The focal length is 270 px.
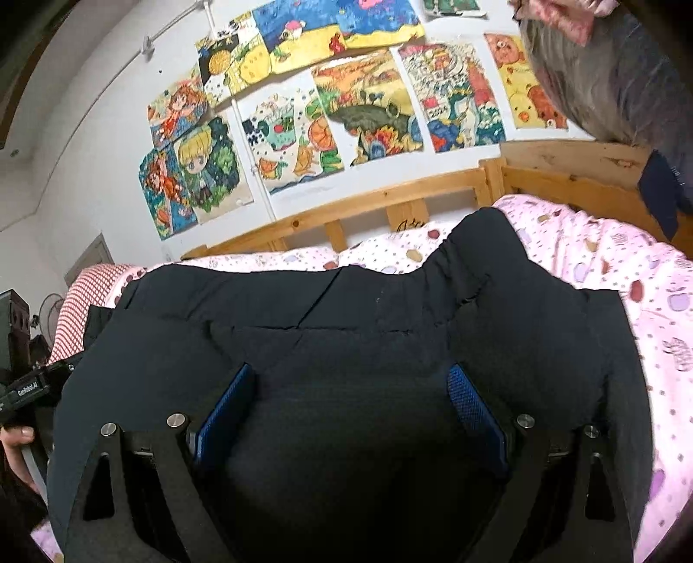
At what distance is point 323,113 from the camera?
67.2cm

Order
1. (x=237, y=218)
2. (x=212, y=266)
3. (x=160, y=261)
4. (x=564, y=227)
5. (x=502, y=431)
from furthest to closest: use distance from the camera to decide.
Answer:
1. (x=160, y=261)
2. (x=237, y=218)
3. (x=212, y=266)
4. (x=564, y=227)
5. (x=502, y=431)

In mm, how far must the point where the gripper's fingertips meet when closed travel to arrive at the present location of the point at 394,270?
141

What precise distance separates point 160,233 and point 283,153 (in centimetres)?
64.5

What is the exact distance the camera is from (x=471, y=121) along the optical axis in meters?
0.629

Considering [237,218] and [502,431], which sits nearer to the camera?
[502,431]

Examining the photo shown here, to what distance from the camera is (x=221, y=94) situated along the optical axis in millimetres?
636

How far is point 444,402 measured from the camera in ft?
0.337

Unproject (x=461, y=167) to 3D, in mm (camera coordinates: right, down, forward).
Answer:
(345, -382, 701)

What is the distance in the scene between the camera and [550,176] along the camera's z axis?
38.9 centimetres

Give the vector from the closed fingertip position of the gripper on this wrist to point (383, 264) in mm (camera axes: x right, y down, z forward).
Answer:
(34, -64, 136)

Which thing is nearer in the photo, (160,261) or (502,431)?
(502,431)

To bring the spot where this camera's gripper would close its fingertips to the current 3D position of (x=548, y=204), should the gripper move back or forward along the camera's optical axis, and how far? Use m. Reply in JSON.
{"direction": "forward", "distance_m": 0.133}

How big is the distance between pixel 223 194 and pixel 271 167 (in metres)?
0.203

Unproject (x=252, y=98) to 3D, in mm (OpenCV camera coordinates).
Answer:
(-310, -627, 652)

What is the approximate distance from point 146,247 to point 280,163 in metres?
0.765

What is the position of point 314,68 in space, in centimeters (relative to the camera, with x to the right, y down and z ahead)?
(-10.6, -68.5, 59.8)

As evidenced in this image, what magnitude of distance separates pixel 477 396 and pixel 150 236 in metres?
1.277

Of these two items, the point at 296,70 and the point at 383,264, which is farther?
the point at 296,70

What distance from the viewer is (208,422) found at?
7.0cm

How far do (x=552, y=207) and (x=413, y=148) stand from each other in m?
0.560

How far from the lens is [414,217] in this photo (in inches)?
29.03

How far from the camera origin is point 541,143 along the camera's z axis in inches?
15.94

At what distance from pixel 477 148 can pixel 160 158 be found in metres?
1.142

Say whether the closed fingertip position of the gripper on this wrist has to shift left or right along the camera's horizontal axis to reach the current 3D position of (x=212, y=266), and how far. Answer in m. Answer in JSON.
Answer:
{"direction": "left", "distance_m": 0.201}

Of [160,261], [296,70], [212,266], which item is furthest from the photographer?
[160,261]

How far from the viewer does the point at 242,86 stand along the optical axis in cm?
62.5
